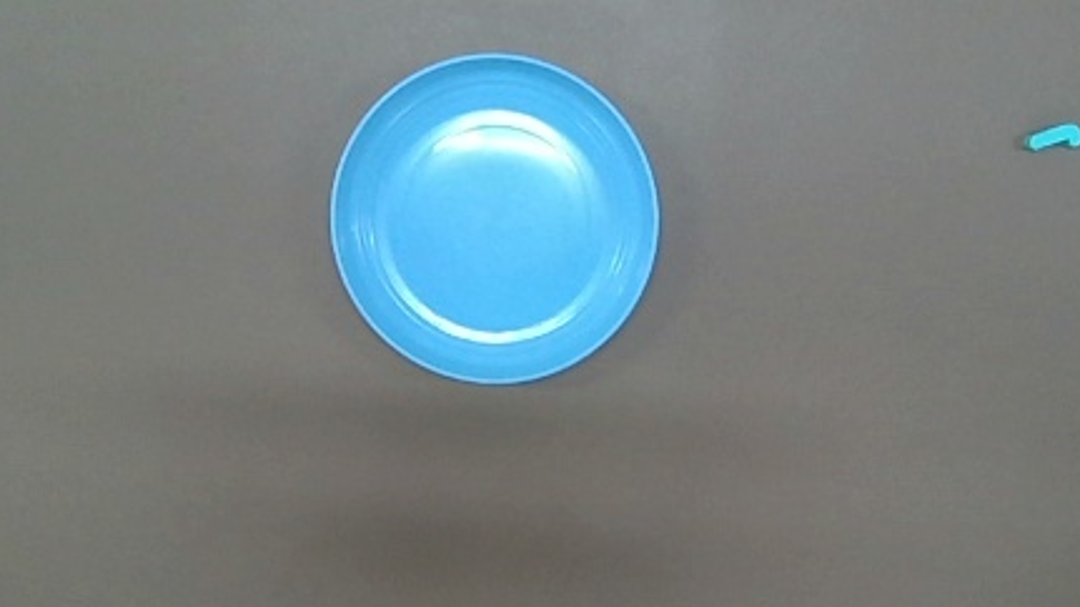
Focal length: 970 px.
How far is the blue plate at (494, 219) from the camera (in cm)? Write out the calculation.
Actual size ≈ 19.8 cm
Opposite edges: (494, 53), (494, 385)
Size in the image = 385 − 53 = 332 px
Distance from the camera = focal length × actual size ÷ size in the image = 970 × 19.8 ÷ 332 = 57.8 cm
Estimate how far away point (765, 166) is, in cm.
60.8
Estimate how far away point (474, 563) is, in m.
0.654
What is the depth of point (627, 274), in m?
0.597
